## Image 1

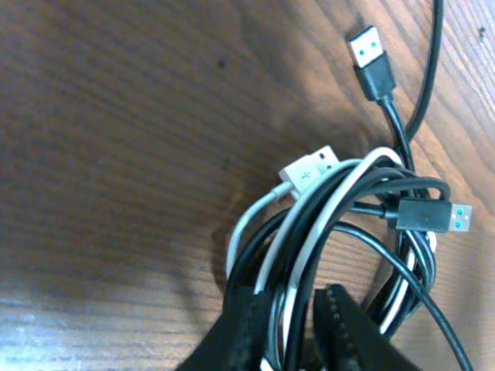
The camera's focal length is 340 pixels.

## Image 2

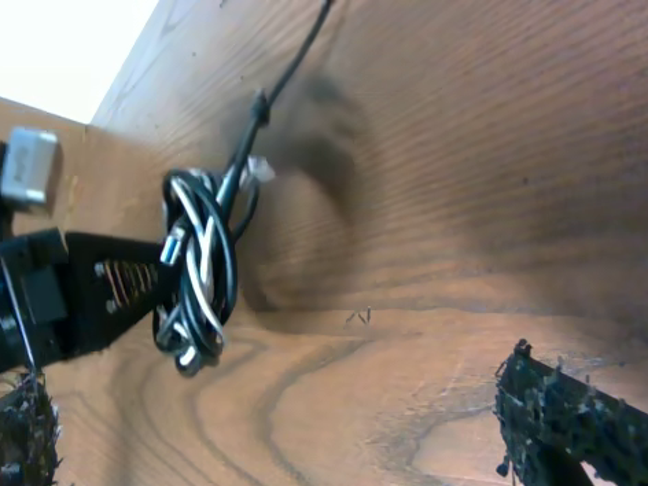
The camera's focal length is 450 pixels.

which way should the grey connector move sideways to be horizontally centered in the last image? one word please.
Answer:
right
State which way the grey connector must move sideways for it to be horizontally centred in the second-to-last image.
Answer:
left
